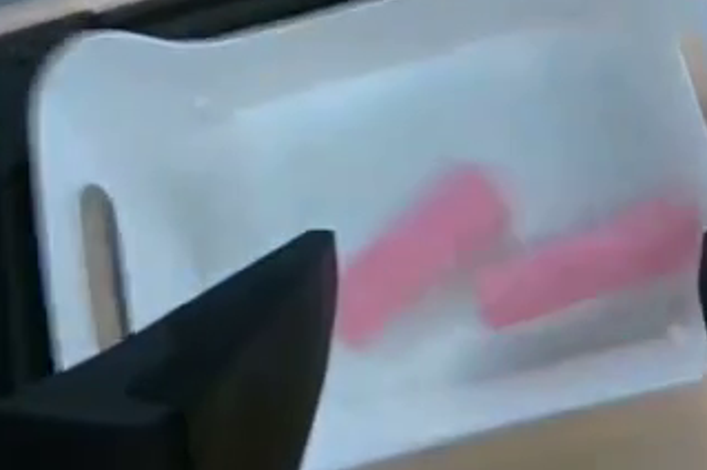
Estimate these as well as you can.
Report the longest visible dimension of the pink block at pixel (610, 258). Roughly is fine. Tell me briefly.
Approximately 8 cm.
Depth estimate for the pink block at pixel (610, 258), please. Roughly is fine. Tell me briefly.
It's about 26 cm away.
